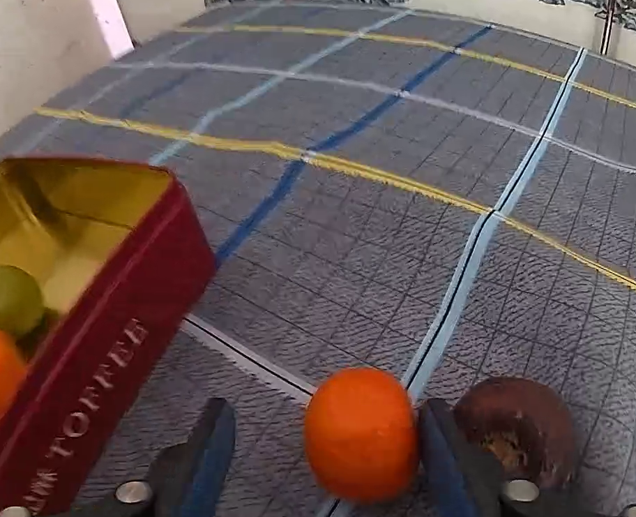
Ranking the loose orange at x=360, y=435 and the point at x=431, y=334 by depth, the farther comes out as the point at x=431, y=334.
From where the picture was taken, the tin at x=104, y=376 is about 13.6 cm away.
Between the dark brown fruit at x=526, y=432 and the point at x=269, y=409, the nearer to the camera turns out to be the dark brown fruit at x=526, y=432.
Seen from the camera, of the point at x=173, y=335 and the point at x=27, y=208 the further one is the point at x=27, y=208.
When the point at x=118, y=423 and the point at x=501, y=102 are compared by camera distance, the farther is the point at x=501, y=102.
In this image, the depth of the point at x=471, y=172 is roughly 21.7 cm.
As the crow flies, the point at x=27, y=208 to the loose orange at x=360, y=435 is 26.7 cm.
